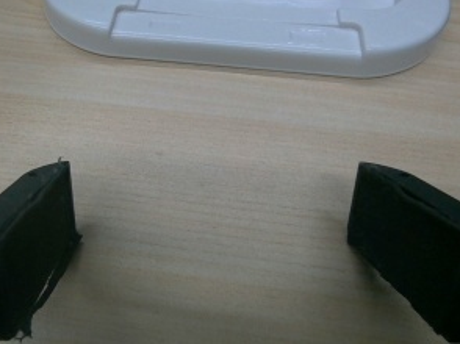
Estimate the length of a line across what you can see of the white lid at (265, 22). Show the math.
Actual size ≈ 15.1 cm
Opposite edges: (50, 22), (445, 22)
Apparent size = 445 - 50 = 395 px
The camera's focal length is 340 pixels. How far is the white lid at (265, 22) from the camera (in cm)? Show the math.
Depth = focal length * actual size / apparent size = 340 * 15.1 / 395 = 13.0 cm
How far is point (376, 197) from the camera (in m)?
0.08
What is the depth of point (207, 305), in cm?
9.1
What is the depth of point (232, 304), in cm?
9.1
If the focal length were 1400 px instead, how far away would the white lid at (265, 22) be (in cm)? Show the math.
Depth = focal length * actual size / apparent size = 1400 * 15.1 / 395 = 53.5 cm
